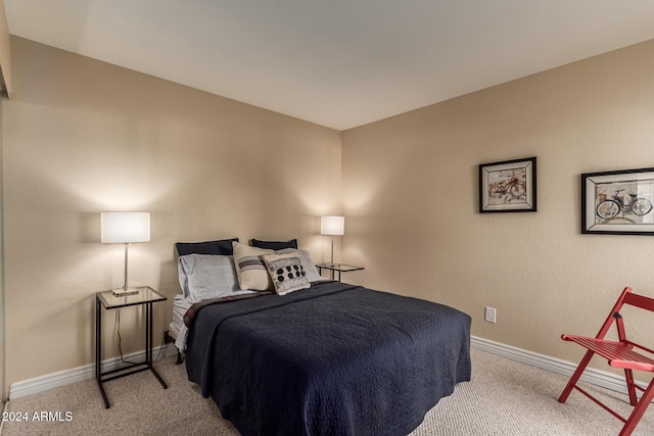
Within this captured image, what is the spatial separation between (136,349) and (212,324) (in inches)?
46.9

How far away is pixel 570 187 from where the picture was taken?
253cm

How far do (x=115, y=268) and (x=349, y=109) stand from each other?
109 inches

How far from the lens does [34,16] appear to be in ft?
6.54

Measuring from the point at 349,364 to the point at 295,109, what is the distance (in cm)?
289

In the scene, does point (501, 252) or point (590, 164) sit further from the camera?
point (501, 252)

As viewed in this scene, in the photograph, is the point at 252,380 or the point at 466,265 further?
the point at 466,265

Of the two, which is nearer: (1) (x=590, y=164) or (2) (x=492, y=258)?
(1) (x=590, y=164)

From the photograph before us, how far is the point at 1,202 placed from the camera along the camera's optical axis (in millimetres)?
2131

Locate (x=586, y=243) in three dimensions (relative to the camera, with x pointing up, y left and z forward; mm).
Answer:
(-199, -2014, 2467)

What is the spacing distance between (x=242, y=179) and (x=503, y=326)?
9.53 feet

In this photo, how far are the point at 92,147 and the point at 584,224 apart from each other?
387cm

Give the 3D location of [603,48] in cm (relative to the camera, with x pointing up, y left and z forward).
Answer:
(125, -203, 233)

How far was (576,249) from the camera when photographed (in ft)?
8.22

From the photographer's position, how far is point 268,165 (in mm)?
3592

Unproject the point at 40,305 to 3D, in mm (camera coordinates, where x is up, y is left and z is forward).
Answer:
(-632, 2061, 2281)

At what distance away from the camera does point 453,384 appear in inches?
84.4

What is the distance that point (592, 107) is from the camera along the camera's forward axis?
2.44m

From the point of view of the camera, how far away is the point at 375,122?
4016 mm

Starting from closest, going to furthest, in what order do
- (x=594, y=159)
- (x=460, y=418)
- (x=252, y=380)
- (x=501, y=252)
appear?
(x=252, y=380)
(x=460, y=418)
(x=594, y=159)
(x=501, y=252)

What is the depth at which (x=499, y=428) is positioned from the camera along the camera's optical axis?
6.19 feet

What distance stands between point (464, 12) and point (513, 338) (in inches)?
103

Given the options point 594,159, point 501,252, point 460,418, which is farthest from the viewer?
point 501,252
